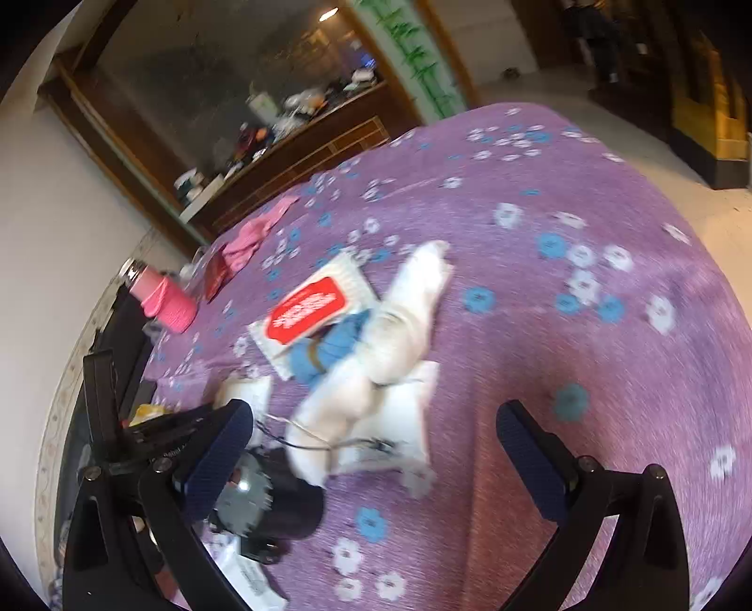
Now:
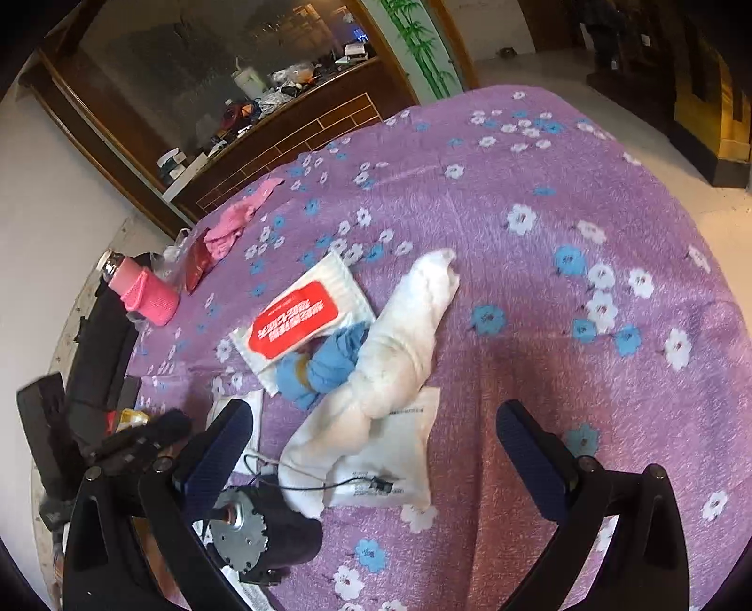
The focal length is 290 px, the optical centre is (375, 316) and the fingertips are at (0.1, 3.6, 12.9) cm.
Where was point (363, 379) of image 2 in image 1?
[366, 348]
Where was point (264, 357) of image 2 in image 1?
[279, 343]
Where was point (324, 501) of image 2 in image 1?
[328, 469]
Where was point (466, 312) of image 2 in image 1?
[460, 295]
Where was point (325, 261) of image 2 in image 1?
[336, 260]
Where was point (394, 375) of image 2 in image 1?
[394, 344]
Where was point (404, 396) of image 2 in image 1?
[404, 365]
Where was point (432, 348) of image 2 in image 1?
[428, 325]
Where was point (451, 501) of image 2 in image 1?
[449, 464]
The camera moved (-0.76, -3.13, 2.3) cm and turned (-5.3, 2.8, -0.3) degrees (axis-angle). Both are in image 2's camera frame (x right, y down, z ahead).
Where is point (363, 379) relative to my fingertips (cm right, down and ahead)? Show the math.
In image 1: (366, 348)
Lens distortion: small
Without the rotation = (366, 348) rotated by (5.3, -2.8, 0.3) degrees = (352, 321)
Disparity in y = 321 − 379 = -58 px
Pixels from centre = 321 − 316 = 5 px
Depth = (focal length × move down − pixels from centre × move ahead) / disparity = (290 × (-3.13) − 5 × 2.3) / (-58) = (-907.7 − 11.5) / (-58) = -919.2 / (-58) = 15.8 cm
Right of the camera = (x − centre x) × depth / focal length = (363 − 375) × 15.8 / 290 = -0.7 cm
Down from the camera = (y − centre y) × depth / focal length = (379 − 316) × 15.8 / 290 = 3.4 cm
From the fingertips = (right, down, depth) − fingertips = (-0.7, 3.4, 15.8) − (0.1, 3.6, 12.9) = (-0.8, -0.2, 2.9) cm
Between the fingers? no
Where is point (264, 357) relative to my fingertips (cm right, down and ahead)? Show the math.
In image 1: (279, 343)
Lens distortion: small
Without the rotation = (279, 343) rotated by (5.3, -2.8, 0.3) degrees = (263, 316)
Disparity in y = 316 − 357 = -41 px
Pixels from centre = 316 − 316 = 0 px
Depth = (focal length × move down − pixels from centre × move ahead) / disparity = (290 × (-3.13) − 0 × 2.3) / (-41) = (-907.7 − 0) / (-41) = -907.7 / (-41) = 22.1 cm
Right of the camera ≈ -9.0 cm
Down from the camera ≈ 3.3 cm
From the fingertips = (right, down, depth) − fingertips = (-9.0, 3.3, 22.1) − (0.1, 3.6, 12.9) = (-9.1, -0.3, 9.2) cm
Between the fingers? no
